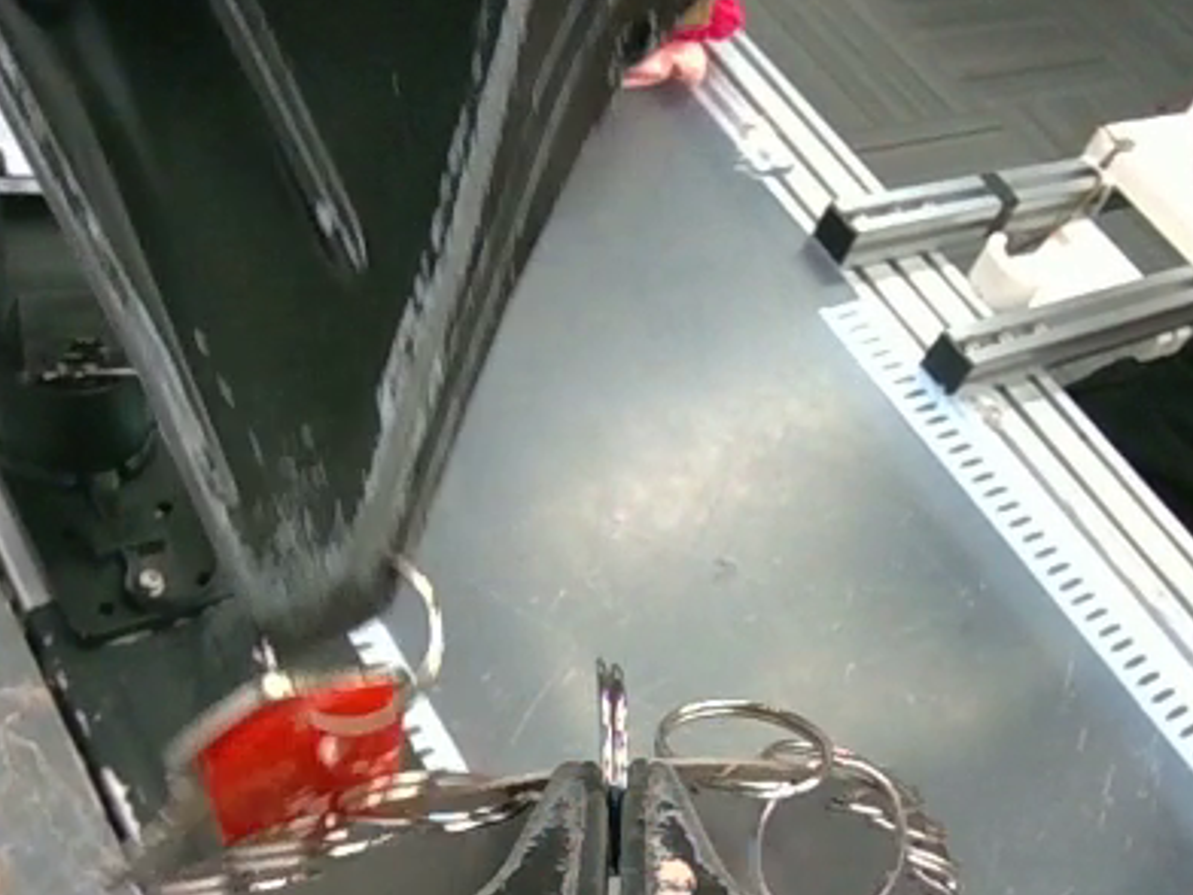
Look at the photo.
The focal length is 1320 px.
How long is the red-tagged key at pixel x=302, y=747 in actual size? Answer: Around 0.9 inches.
